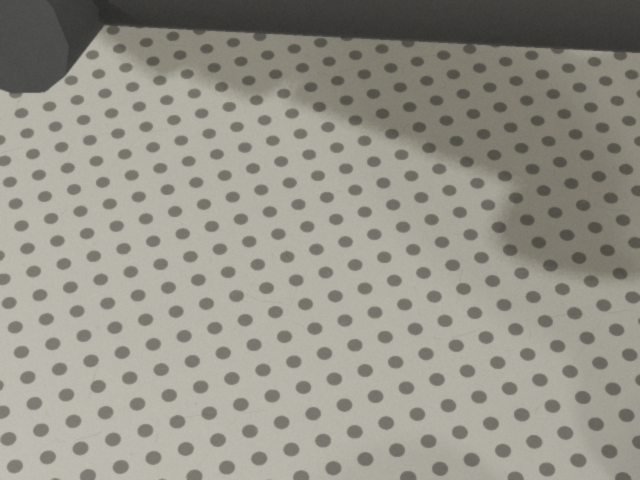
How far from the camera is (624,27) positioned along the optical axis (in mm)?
555

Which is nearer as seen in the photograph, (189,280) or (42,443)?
(42,443)

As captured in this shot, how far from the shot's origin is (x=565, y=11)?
557 mm

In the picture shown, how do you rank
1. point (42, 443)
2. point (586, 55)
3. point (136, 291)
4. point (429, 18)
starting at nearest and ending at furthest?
1. point (429, 18)
2. point (42, 443)
3. point (136, 291)
4. point (586, 55)

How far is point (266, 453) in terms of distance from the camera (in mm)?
832

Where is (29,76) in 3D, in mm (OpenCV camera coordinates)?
(-108, -61, 621)

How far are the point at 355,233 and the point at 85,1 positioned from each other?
34.3cm

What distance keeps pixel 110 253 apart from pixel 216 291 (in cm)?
6.4

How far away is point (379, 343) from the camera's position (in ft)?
2.859

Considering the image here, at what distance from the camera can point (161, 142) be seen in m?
0.960

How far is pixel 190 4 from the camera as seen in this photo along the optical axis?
594 mm

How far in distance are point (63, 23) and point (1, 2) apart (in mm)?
24

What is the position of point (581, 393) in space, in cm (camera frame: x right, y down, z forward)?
(13.3, 7.8, 85.1)

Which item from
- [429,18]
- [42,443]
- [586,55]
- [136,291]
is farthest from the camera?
[586,55]

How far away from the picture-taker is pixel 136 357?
86.8cm

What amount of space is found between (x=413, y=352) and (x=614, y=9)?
0.347 m

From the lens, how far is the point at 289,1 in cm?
58.2

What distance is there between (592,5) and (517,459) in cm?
33.2

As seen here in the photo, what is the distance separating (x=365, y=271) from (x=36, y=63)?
1.067 ft

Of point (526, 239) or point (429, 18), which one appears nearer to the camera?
point (429, 18)

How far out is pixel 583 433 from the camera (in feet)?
2.744

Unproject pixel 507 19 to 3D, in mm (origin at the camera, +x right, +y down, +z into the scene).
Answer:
(63, -74, 564)
